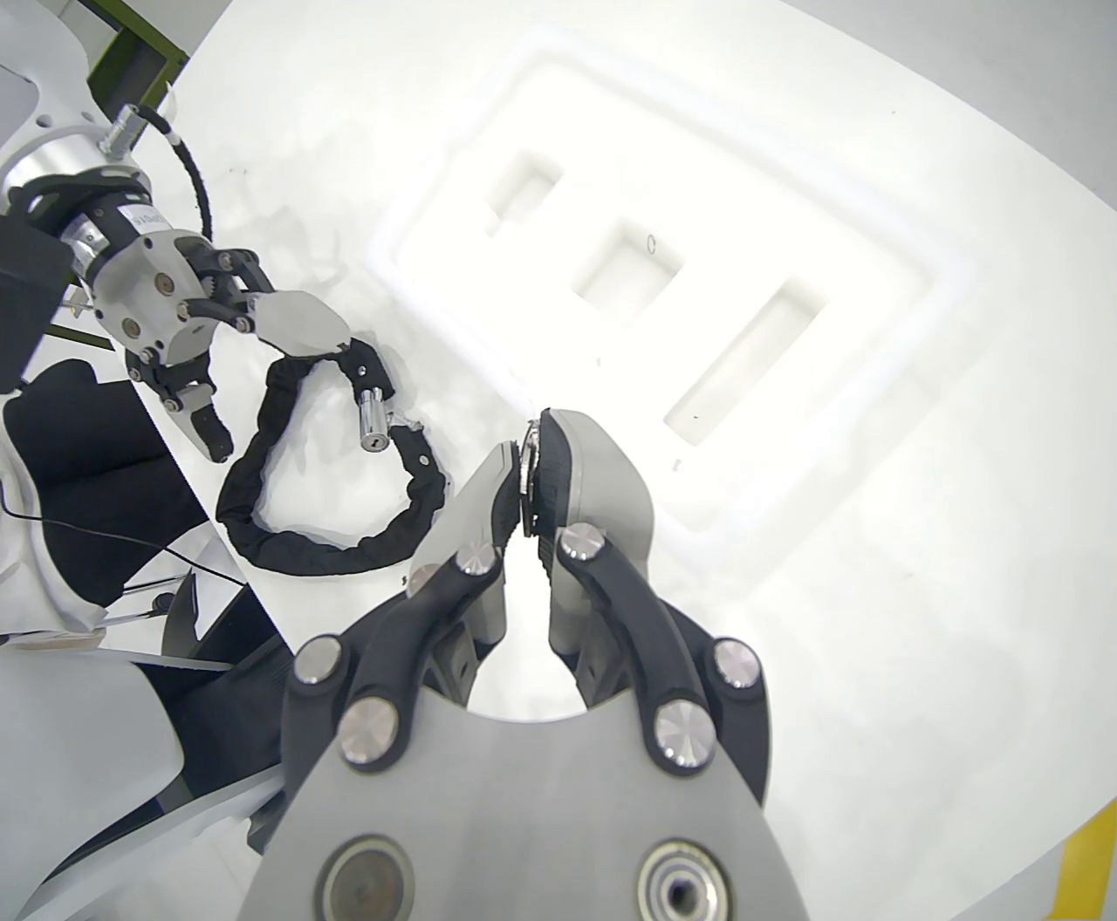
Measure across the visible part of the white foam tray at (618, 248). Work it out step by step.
True size ~ 19.3 cm
Opposite edges: (543, 407), (771, 130)
Size in pixels = sqrt((771 - 543)**2 + (407 - 130)**2) = 359 px
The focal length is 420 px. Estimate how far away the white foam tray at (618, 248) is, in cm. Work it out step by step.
Distance = focal length * true size / size in pixels = 420 * 19.3 / 359 = 22.6 cm
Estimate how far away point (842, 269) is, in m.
0.199
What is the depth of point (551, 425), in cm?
11.2
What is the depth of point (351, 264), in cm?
34.0
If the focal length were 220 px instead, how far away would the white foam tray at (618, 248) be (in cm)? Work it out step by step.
Distance = focal length * true size / size in pixels = 220 * 19.3 / 359 = 11.8 cm
